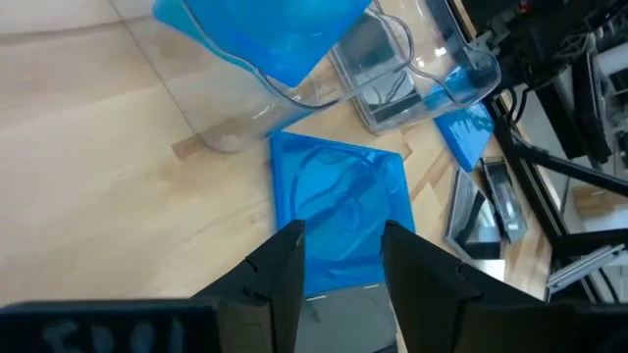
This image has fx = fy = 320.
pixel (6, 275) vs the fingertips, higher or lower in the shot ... lower
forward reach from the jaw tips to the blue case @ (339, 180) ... 20 cm
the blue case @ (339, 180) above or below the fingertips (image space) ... above
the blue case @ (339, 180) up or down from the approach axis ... down
